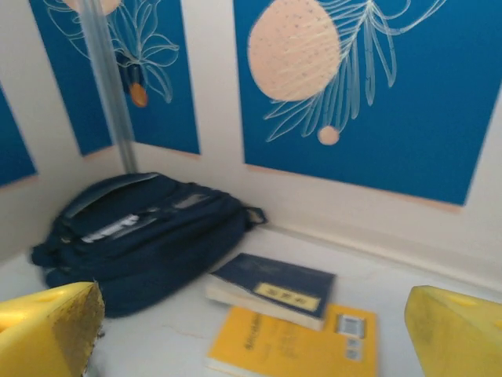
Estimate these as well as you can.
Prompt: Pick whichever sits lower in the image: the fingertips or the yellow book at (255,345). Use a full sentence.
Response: The yellow book at (255,345) is lower in the image.

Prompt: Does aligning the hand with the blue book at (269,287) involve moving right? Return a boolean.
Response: True

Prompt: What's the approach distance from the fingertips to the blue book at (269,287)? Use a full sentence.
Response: Along the tool axis, the blue book at (269,287) sits beyond the tool tip by 29.8 cm.

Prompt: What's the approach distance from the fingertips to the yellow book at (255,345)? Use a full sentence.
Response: The approach depth from the fingertips to the yellow book at (255,345) is about 20.7 cm.

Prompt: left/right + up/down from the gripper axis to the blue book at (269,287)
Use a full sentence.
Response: In the gripper's frame, pointing the fingers straight at the blue book at (269,287) calls for a shift of 2.7 cm to the right and 28.7 cm down.

